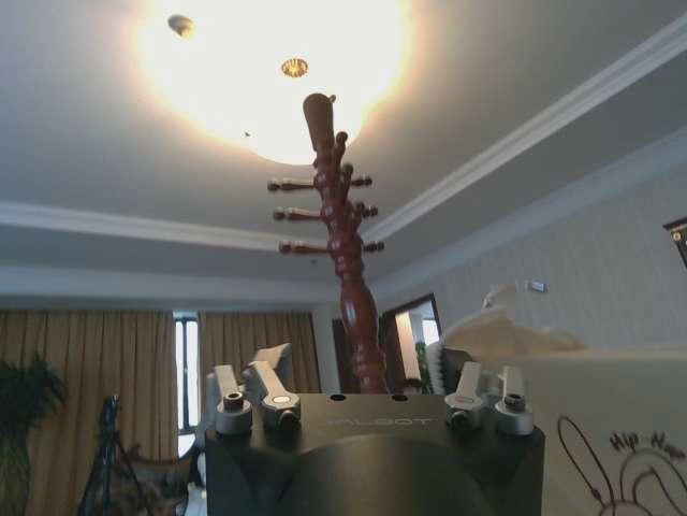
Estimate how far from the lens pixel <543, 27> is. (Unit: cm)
205.3 centimeters

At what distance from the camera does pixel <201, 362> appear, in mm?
4737 millimeters

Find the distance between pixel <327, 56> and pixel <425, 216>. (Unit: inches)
77.1 inches

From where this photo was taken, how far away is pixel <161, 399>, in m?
4.377 meters

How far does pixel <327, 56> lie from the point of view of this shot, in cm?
200.7 centimeters

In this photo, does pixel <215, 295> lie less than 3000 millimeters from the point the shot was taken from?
no

